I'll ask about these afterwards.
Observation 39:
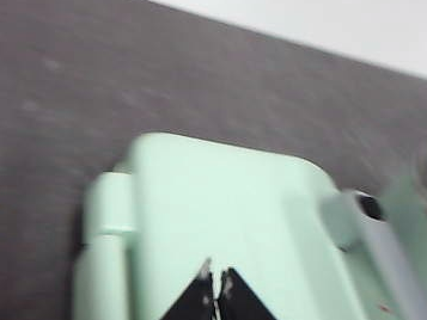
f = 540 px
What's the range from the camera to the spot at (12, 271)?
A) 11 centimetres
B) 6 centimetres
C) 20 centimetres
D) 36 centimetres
D) 36 centimetres
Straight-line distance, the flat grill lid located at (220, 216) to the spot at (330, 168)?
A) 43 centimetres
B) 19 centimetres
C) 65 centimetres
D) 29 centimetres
D) 29 centimetres
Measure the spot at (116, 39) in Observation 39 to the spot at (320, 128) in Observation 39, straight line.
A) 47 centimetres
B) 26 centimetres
B) 26 centimetres
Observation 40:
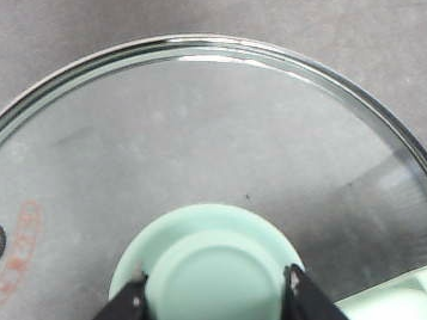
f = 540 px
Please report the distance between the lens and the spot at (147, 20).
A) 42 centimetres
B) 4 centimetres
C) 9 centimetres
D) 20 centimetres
A) 42 centimetres
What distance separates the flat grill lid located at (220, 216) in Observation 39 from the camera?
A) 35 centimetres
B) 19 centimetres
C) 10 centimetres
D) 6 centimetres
A) 35 centimetres
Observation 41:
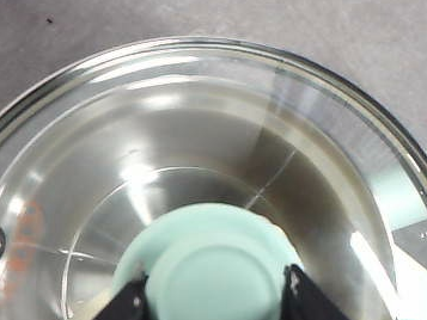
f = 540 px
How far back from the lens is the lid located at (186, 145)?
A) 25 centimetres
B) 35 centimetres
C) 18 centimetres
C) 18 centimetres
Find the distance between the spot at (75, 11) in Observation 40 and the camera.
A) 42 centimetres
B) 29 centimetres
A) 42 centimetres
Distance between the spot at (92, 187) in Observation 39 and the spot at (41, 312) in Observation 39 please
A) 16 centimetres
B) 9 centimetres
B) 9 centimetres
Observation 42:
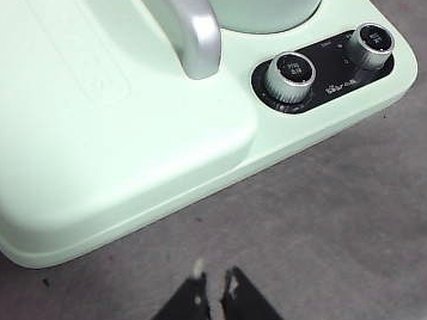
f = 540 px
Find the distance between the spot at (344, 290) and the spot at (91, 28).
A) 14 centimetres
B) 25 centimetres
B) 25 centimetres
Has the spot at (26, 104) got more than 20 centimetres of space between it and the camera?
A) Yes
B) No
A) Yes
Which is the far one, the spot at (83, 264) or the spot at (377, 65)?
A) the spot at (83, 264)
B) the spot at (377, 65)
B) the spot at (377, 65)
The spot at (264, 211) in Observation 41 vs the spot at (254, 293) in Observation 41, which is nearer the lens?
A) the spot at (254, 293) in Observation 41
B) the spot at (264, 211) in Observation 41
A) the spot at (254, 293) in Observation 41
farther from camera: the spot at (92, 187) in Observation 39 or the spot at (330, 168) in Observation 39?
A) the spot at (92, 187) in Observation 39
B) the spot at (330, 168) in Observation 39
B) the spot at (330, 168) in Observation 39
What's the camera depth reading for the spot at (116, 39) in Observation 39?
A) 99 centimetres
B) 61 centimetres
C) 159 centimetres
B) 61 centimetres
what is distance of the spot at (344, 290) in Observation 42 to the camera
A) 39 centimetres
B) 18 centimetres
A) 39 centimetres
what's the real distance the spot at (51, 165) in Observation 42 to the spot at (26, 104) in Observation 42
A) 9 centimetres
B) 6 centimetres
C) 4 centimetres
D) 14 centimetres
C) 4 centimetres
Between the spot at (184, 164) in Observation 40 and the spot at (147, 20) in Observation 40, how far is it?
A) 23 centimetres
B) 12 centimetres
B) 12 centimetres
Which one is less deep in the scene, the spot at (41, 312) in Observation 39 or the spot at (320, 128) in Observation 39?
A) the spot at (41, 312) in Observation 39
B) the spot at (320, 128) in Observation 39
A) the spot at (41, 312) in Observation 39
